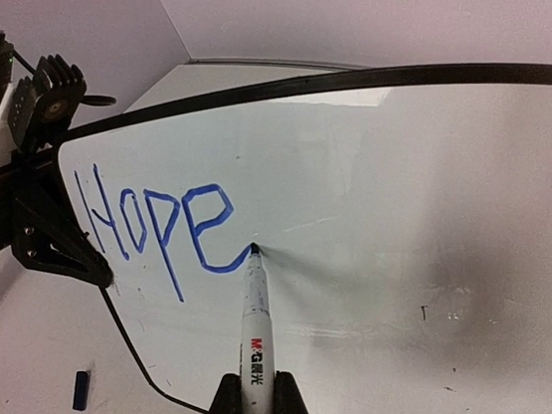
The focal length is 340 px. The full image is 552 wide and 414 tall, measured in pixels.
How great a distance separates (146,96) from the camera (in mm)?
669

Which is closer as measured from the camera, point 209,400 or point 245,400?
point 245,400

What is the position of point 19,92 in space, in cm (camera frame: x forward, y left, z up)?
(14.1, 13.7, 6.3)

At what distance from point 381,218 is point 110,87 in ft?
2.301

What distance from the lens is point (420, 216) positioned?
4.12 inches

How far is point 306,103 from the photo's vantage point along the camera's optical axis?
0.333 feet

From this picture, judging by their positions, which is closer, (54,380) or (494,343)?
(494,343)

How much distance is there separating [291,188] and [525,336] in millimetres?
113

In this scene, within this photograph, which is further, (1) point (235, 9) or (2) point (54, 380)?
(1) point (235, 9)

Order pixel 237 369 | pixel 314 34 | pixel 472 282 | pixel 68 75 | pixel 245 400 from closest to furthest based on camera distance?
pixel 245 400 → pixel 472 282 → pixel 68 75 → pixel 237 369 → pixel 314 34

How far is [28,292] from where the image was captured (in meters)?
0.404

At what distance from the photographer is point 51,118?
158 millimetres

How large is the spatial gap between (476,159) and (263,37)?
23.31 inches

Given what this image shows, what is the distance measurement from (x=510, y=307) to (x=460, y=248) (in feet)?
0.117

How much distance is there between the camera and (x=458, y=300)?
0.112m

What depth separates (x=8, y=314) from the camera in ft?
1.273

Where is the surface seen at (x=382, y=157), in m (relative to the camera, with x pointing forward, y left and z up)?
(0.101, -0.033, 0.015)

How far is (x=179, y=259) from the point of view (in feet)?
0.508

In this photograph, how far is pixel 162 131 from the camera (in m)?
0.128

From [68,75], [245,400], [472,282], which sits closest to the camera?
[245,400]

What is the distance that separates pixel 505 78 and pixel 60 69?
19.1cm

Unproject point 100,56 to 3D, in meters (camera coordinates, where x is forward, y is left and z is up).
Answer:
(0.596, 0.357, 0.314)

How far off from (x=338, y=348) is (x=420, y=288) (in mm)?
49
